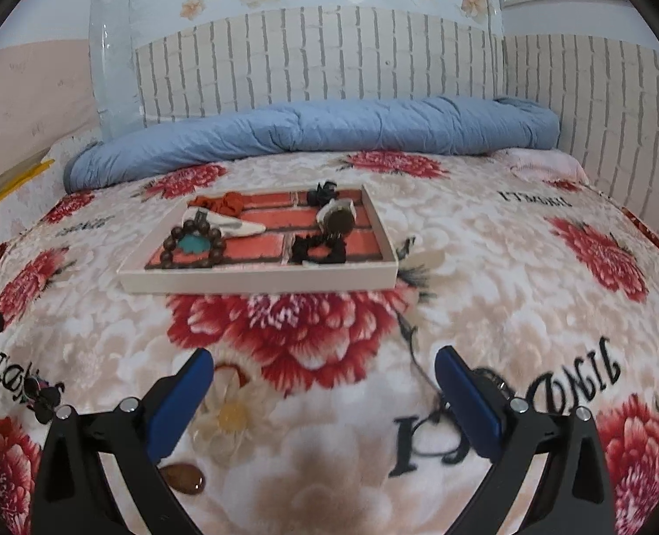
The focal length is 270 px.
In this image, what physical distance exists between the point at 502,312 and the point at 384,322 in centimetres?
12.9

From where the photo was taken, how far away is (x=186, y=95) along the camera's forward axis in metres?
0.934

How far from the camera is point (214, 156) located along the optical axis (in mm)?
735

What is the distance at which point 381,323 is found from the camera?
0.823ft

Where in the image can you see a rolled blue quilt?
[313, 130]

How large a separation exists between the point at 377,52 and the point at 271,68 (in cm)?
47.3

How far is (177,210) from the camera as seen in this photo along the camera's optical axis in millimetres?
412

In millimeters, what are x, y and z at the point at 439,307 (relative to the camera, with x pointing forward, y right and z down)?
(260, 113, 41)

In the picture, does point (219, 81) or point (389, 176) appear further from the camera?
point (219, 81)

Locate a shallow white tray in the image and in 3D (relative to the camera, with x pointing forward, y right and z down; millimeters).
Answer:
(256, 282), at (265, -73, 15)

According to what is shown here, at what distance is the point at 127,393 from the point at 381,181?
539 millimetres

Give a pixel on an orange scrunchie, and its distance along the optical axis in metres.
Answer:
(226, 201), 0.404 metres

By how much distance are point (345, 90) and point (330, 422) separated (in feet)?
4.041

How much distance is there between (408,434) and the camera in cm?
15.8

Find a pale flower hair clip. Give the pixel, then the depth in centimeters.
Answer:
(230,415), 14.8 centimeters

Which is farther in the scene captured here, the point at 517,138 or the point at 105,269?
the point at 517,138

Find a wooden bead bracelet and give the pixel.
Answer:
(193, 247)

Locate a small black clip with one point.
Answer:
(44, 400)

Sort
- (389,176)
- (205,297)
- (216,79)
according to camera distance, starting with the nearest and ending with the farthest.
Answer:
(205,297)
(389,176)
(216,79)

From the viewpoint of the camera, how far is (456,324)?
23.9 cm

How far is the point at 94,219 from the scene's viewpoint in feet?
1.614

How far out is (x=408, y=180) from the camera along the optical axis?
1.690 ft

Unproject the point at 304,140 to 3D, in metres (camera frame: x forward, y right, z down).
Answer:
(0.736, -0.072, -0.376)
